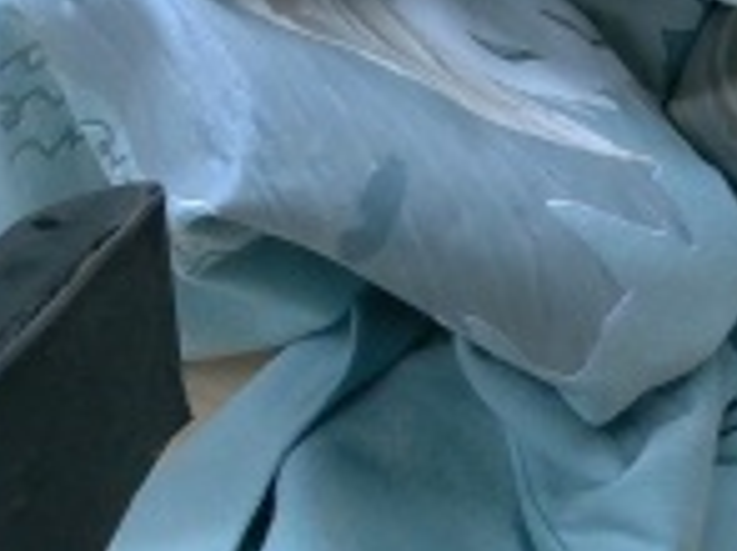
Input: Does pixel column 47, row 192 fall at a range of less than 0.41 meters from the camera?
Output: yes
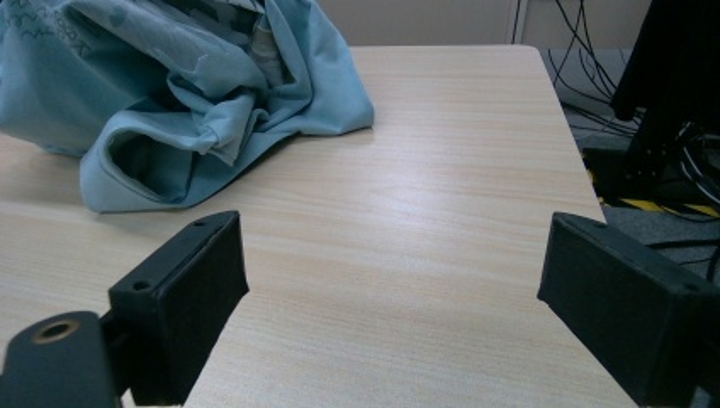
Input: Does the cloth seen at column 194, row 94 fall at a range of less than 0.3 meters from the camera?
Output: yes
